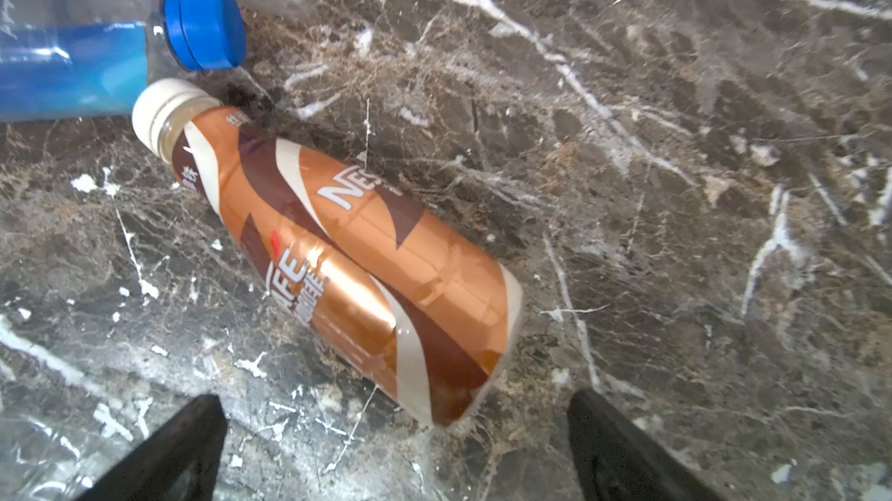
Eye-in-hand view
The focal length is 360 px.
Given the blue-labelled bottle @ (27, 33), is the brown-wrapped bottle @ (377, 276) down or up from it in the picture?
Down
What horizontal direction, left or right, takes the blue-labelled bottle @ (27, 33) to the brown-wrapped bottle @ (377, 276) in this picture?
Right
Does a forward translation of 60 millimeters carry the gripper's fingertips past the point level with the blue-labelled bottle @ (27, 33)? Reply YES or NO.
NO
